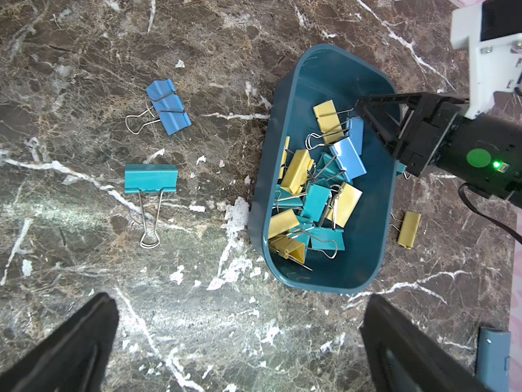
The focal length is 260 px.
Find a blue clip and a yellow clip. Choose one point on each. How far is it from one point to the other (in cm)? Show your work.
Blue clip: at (342, 149), depth ≈ 32.9 cm
Yellow clip: at (349, 196), depth ≈ 33.5 cm
Difference in the image plane ≈ 5.8 cm
Depth difference = 33.5 - 32.9 = 0.6 cm
Distance = √(difference in the image plane² + depth difference²) = √(5.8² + 0.6²) = 5.8 cm
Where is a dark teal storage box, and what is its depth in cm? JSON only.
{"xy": [329, 74], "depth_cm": 32.6}
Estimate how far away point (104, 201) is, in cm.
25.3
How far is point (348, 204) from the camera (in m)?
0.34
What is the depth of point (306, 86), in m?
0.34
